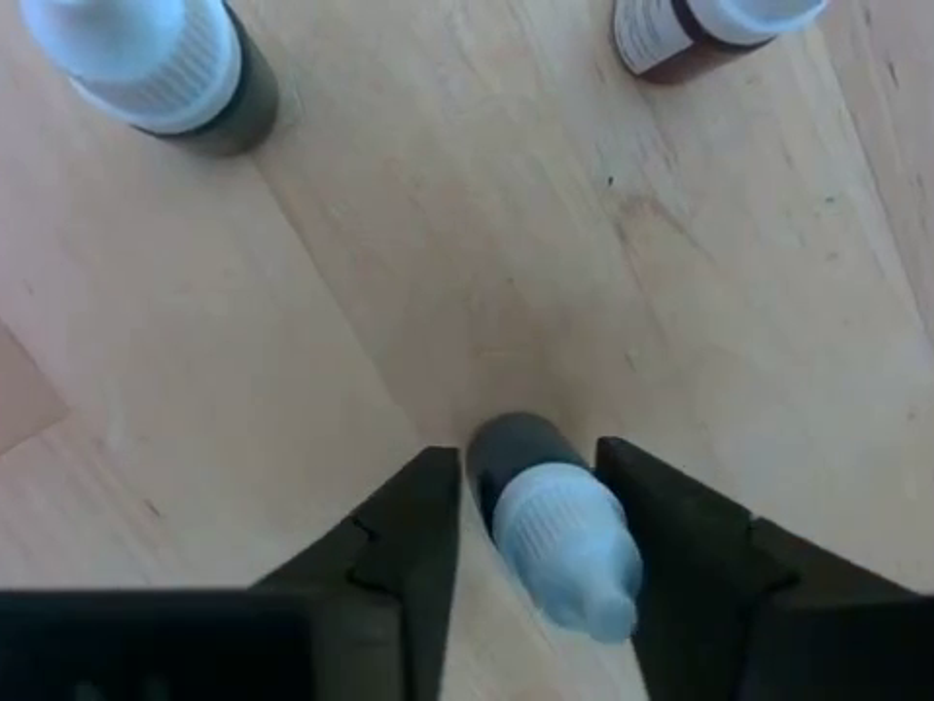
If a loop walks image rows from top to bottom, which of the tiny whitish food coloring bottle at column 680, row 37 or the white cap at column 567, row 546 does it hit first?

The tiny whitish food coloring bottle.

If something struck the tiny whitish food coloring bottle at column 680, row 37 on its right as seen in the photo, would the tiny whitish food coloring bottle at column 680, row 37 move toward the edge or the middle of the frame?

The middle.

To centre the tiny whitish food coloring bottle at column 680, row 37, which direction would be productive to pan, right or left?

Right.

